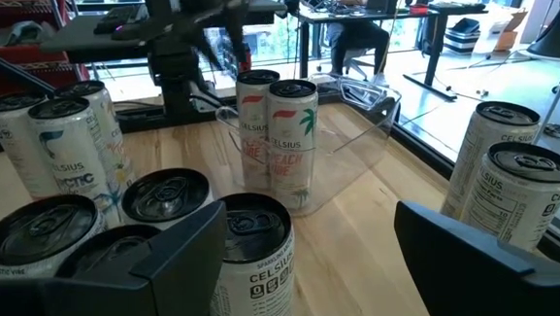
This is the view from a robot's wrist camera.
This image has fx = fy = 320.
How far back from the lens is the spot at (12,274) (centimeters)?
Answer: Around 15.7 centimeters.
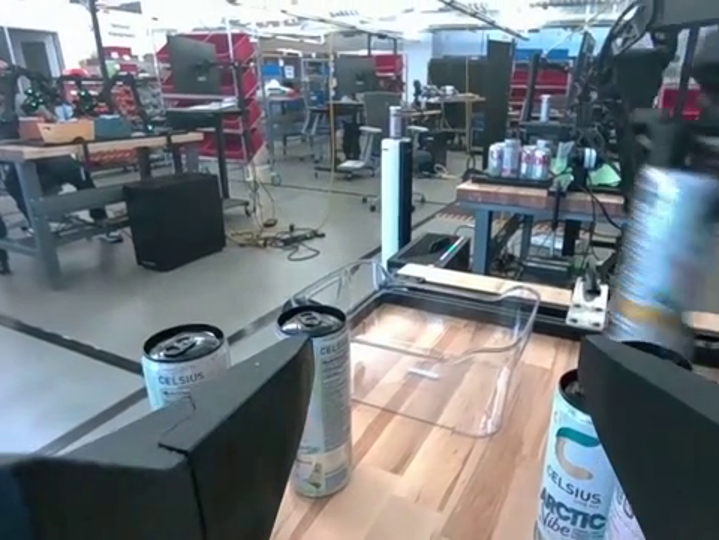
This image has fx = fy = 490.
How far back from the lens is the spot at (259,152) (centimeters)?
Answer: Around 492.2 centimeters.
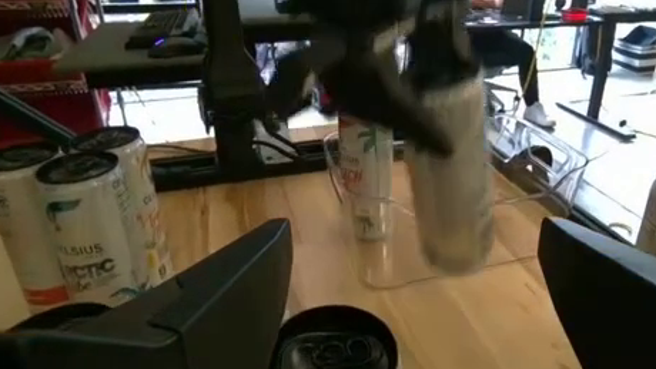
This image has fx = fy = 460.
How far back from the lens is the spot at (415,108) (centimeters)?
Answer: Around 25.7 centimeters.
